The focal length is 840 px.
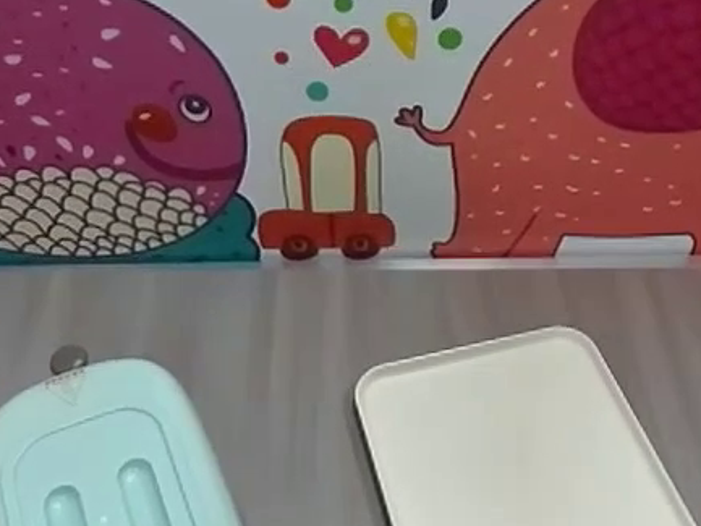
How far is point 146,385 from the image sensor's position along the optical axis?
0.545 metres

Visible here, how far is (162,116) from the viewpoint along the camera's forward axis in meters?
0.766

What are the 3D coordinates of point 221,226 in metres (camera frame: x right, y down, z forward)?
(-0.128, -0.036, 0.859)

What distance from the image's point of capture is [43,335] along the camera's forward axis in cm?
79.5

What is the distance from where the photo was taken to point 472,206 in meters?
0.826

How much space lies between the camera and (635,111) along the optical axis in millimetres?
748

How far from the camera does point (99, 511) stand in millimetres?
482

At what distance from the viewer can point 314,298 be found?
81.4 centimetres

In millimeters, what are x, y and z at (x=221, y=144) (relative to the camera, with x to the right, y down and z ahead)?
(-116, -107, 787)

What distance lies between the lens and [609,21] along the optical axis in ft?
2.251

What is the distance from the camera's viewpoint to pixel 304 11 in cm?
69.3

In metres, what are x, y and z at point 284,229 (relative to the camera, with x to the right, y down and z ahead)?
(-0.064, -0.034, 0.856)
